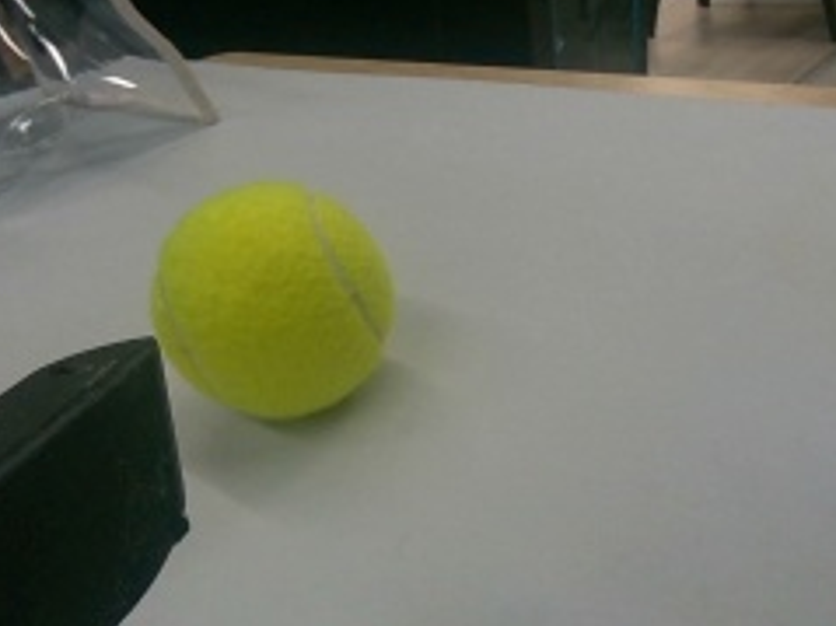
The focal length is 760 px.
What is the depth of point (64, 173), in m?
0.45
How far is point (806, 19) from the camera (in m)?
2.83
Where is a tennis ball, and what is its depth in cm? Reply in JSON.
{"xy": [271, 288], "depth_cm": 18.9}
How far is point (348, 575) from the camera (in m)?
0.18
